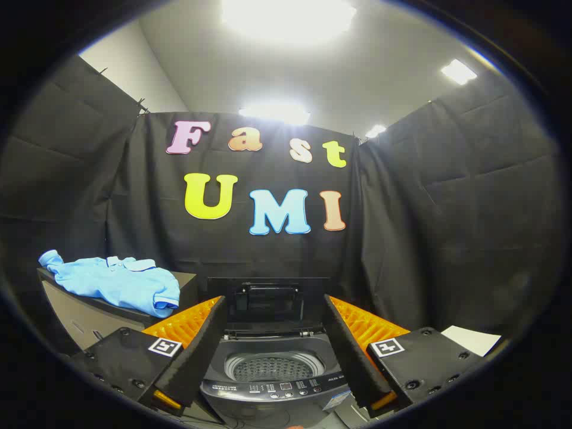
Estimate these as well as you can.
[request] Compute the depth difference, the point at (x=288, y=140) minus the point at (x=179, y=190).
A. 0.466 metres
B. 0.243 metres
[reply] B
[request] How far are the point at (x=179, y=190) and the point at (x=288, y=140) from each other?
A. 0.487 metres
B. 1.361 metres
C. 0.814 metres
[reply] C
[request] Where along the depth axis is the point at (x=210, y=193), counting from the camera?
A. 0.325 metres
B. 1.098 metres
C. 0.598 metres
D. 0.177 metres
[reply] B
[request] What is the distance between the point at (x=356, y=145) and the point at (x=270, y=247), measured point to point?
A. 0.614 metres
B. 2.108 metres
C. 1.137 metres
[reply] C
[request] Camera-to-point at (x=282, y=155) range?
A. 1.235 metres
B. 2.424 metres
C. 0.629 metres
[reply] A
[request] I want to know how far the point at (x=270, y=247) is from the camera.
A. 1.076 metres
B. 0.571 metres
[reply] A
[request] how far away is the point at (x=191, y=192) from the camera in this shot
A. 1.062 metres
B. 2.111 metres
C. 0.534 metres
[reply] A
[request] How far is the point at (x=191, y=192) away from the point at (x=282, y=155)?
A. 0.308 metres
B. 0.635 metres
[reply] B
